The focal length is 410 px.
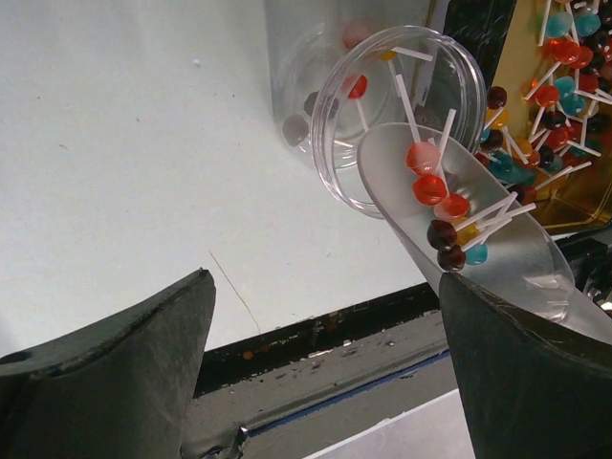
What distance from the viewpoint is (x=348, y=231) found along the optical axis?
10.53 inches

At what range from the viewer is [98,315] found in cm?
22.6

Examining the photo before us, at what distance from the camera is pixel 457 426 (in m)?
0.454

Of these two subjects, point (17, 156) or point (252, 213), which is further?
point (252, 213)

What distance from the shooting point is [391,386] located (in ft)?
1.187

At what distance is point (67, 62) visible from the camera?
16.9cm

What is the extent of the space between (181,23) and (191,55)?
13 mm

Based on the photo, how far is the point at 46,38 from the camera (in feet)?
0.536

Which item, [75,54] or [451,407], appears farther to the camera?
[451,407]

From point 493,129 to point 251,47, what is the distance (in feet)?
0.548

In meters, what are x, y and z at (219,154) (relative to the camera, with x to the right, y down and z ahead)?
(-0.043, -0.038, 0.211)

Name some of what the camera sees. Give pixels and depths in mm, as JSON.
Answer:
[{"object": "jar", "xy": [299, 67], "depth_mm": 205}, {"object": "loaded scoop", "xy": [506, 259], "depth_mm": 191}]

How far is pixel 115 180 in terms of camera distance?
0.647ft

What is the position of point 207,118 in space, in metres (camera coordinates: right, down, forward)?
(-0.047, -0.054, 0.200)

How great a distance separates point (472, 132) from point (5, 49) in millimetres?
196

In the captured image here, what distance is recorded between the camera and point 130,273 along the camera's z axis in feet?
0.729

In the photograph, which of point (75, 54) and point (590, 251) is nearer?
point (75, 54)

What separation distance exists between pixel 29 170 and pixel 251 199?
10.1cm
